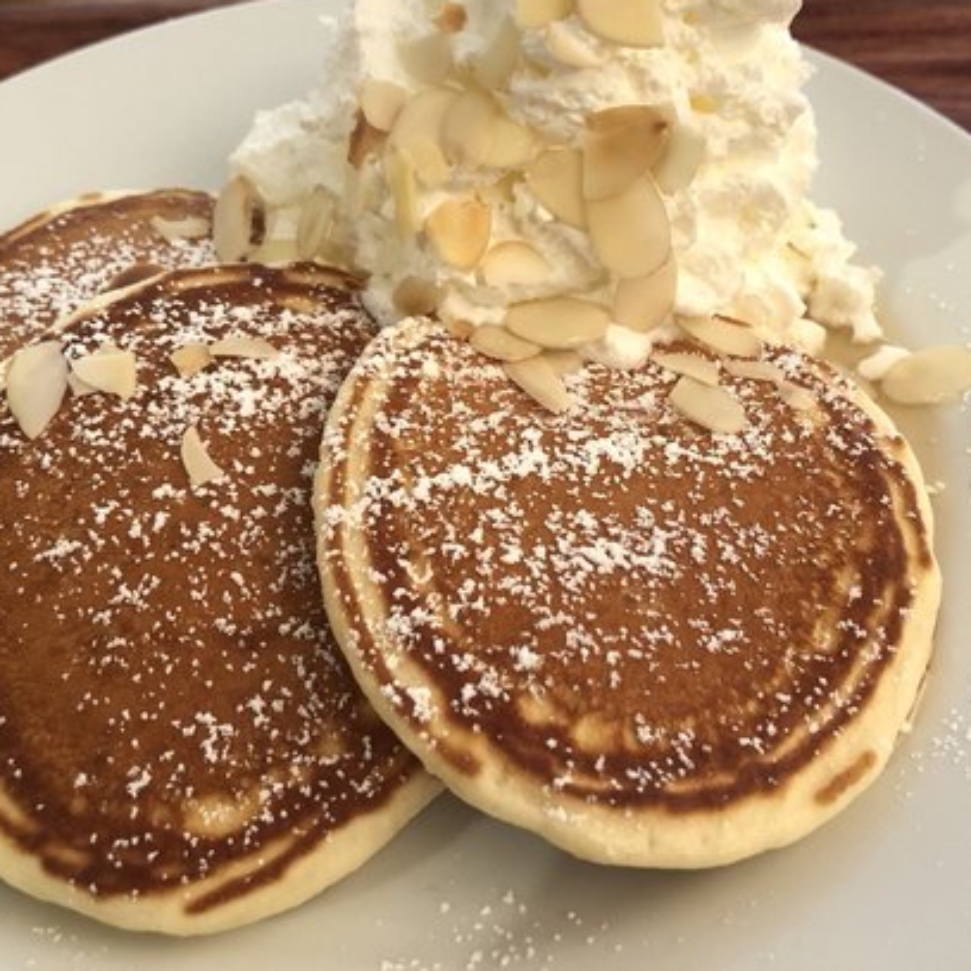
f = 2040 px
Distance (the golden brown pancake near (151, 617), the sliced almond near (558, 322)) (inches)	3.4
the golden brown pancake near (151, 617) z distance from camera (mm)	300
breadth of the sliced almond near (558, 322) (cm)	0.8
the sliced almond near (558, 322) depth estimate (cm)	34.0
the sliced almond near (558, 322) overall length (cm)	1.6
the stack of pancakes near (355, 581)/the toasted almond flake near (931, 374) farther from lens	toasted almond flake
